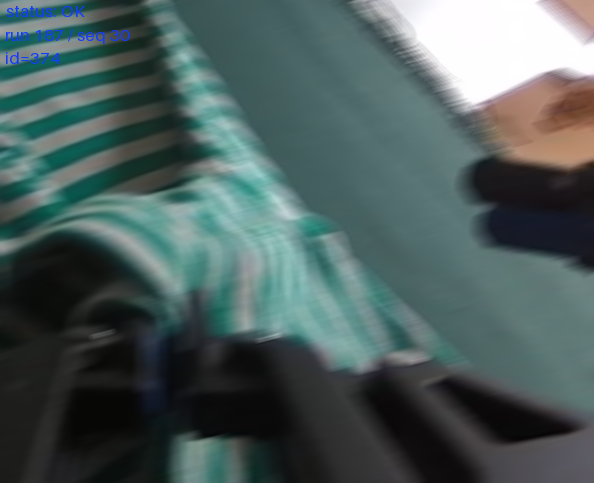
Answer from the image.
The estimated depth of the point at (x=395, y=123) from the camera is 429 mm.
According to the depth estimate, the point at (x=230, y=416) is 100 mm from the camera.
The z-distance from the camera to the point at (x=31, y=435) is 71 mm.
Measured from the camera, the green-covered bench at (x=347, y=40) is 471 mm away.
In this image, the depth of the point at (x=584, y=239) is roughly 248 mm.
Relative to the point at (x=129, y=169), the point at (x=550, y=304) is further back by 81 mm.
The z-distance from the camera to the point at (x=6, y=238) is 232 mm.
